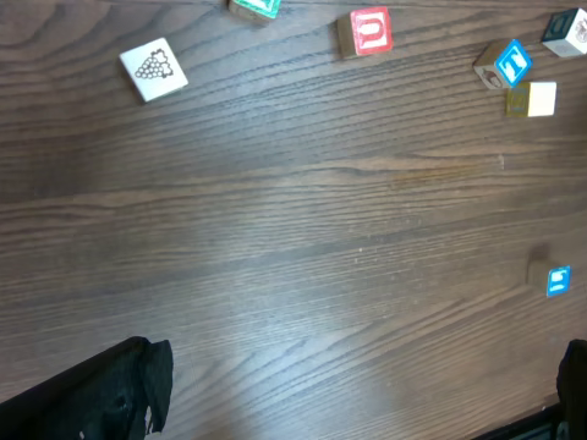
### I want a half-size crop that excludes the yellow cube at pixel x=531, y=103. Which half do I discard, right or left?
right

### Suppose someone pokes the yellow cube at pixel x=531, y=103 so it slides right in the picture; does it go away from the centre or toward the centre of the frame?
away from the centre

